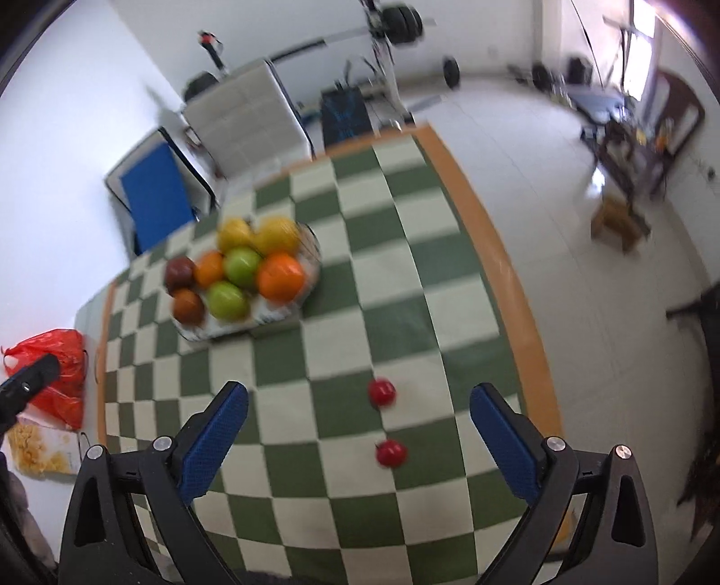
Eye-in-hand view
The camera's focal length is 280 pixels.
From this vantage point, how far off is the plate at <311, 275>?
The depth of the plate at <311, 275> is 34.8cm.
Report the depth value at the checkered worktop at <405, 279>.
Seen from the camera, the checkered worktop at <405, 279> lies at a depth of 34.5cm.
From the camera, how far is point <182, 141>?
From where the picture was taken, point <182, 141> is about 141.2cm away.
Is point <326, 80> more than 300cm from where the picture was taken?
no
